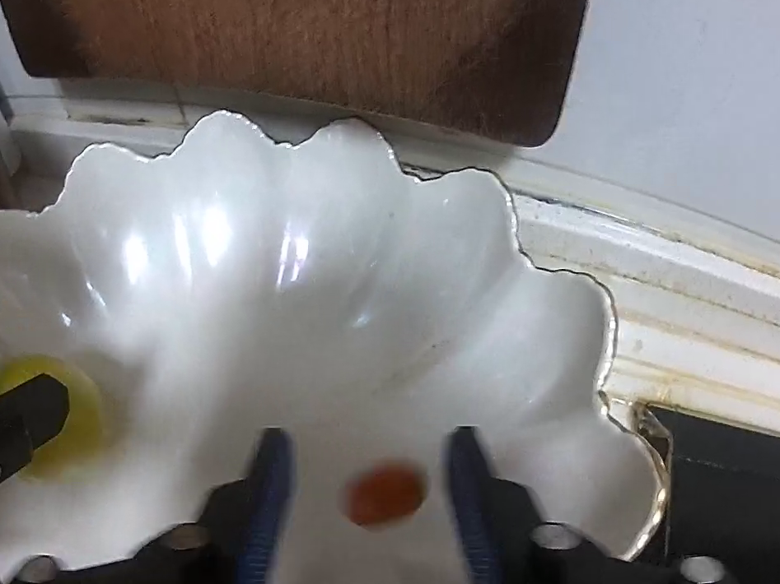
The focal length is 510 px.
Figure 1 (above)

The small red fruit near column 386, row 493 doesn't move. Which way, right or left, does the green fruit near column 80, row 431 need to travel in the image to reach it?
right
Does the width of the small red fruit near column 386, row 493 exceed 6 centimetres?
Nope.
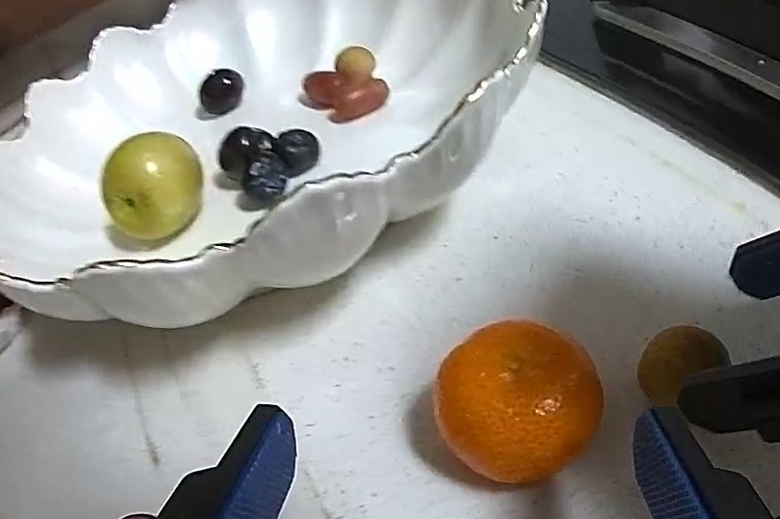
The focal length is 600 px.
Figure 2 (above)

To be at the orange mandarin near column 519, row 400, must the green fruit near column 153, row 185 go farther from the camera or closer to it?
closer
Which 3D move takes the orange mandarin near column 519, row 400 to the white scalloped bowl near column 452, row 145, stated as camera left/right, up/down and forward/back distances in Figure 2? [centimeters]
1.7 left, 7.0 up, 4.0 forward
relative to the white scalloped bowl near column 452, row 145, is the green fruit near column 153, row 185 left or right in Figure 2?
left
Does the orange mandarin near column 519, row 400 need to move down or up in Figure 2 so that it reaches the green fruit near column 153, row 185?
up
